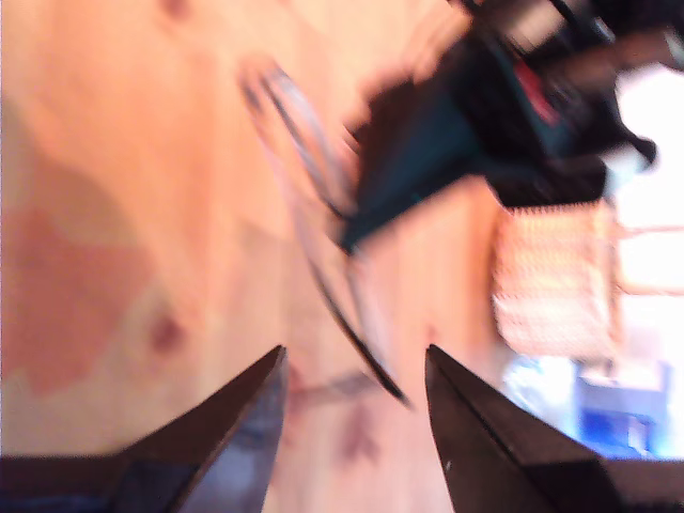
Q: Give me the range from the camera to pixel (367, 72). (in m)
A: 0.368 m
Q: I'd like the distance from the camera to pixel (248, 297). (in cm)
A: 26.2 cm
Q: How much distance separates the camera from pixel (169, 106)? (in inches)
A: 8.9 in
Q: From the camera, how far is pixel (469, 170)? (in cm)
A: 18.6 cm
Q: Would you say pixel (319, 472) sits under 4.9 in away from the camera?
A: no
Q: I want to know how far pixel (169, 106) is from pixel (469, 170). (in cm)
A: 14.2 cm
